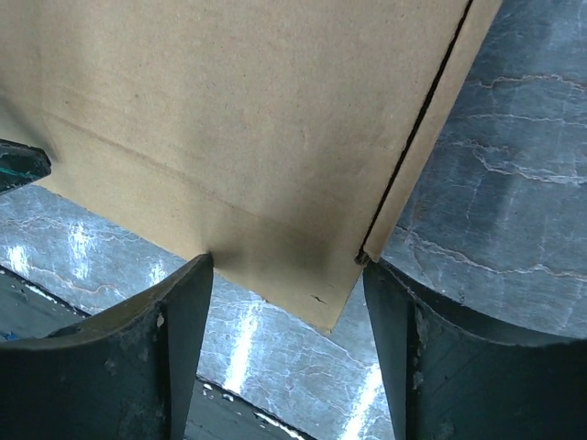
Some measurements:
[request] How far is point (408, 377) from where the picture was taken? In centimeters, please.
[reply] About 9.6 cm
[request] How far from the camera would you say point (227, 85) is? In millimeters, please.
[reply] About 107 mm
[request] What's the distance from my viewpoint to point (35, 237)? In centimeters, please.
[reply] About 24.6 cm
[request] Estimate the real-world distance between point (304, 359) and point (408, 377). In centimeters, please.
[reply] About 10.6 cm
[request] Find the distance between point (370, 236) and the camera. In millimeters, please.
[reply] About 106 mm
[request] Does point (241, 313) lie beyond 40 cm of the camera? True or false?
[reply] False
